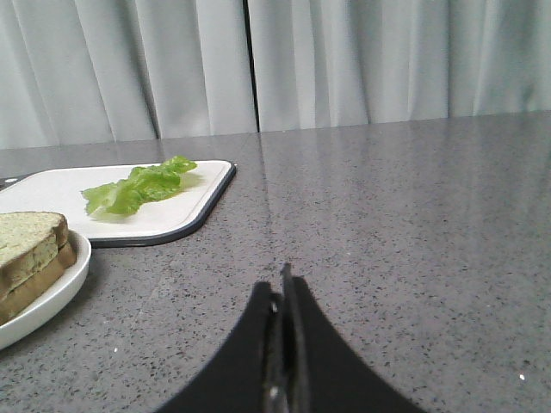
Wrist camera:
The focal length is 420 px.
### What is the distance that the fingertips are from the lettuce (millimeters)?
About 403 millimetres

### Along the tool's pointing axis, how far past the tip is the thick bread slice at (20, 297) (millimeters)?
About 160 millimetres

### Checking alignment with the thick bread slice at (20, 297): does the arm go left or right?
Left

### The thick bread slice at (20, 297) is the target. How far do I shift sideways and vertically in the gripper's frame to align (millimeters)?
Left by 184 millimetres, then down by 103 millimetres

